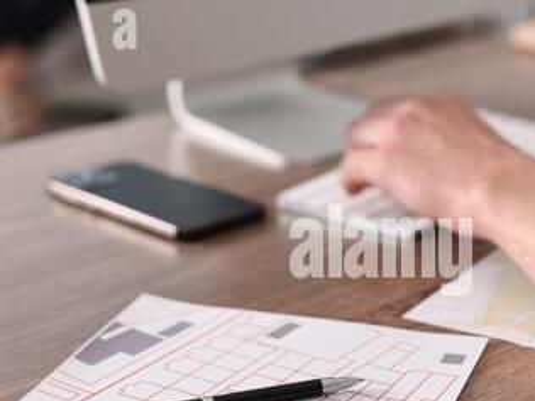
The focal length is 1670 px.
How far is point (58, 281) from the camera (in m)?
1.013
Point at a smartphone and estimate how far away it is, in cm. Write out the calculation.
Pixel: (154, 200)
Endpoints: (48, 183), (261, 219)
Size in pixels = √((261 - 48)² + (219 - 183)²) = 216 px
True size ≈ 14.3 cm
Depth = focal length × true size / size in pixels = 1670 × 14.3 / 216 = 110.6 cm
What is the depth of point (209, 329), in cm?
94.1
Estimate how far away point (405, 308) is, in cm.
96.9
